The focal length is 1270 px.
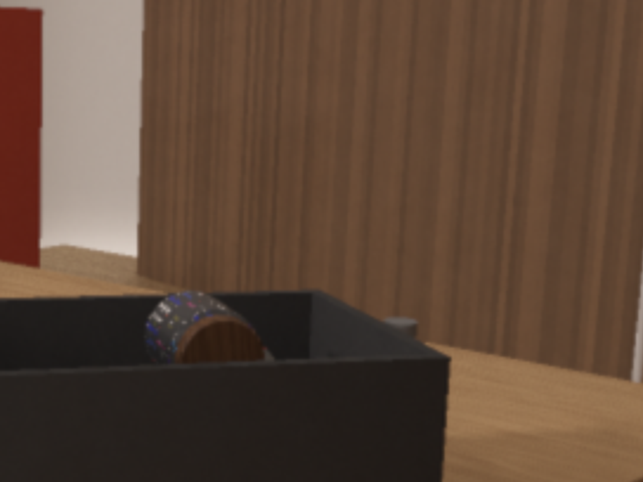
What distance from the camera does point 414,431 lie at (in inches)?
38.64

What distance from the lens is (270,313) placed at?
1.191 metres

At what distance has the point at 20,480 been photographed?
87.0 cm

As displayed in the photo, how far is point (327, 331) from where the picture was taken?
1172 millimetres

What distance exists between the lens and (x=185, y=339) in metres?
1.003

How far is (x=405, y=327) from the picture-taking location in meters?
1.177

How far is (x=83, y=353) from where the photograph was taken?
112.8 cm

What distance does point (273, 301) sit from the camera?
119.0 cm
